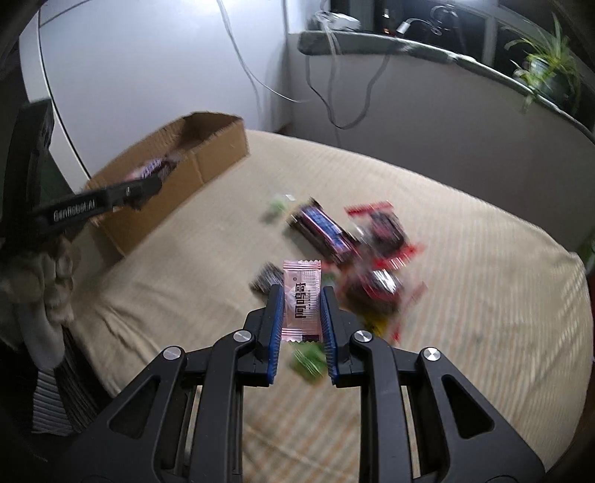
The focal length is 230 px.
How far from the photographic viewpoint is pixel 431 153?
1.765ft

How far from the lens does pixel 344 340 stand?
0.249ft

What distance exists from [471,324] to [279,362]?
17.6cm

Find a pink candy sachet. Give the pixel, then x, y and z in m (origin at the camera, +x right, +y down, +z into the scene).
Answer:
[301, 297], at (0.001, 0.034, 0.120)

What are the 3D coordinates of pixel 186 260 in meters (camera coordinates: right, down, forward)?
(-0.119, 0.028, 0.221)

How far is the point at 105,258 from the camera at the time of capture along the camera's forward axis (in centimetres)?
22.6

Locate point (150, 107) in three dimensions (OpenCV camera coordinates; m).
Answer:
(-0.279, -0.238, 0.313)

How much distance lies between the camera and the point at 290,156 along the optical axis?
13.19 inches

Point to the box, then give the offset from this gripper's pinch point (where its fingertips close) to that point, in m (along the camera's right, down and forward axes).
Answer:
(219, 145), offset (-0.111, -0.159, 0.156)

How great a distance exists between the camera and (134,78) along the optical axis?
250 millimetres

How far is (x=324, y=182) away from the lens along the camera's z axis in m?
0.29

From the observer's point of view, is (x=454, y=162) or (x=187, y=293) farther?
(x=454, y=162)

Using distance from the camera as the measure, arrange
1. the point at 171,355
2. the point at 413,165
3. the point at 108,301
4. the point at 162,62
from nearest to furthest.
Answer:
the point at 171,355, the point at 108,301, the point at 162,62, the point at 413,165

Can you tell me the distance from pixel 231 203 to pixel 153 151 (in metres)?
0.23

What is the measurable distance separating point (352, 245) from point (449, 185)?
553 mm

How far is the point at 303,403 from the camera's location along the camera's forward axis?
134 millimetres

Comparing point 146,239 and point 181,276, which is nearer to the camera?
point 181,276

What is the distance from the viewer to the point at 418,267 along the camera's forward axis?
0.20m
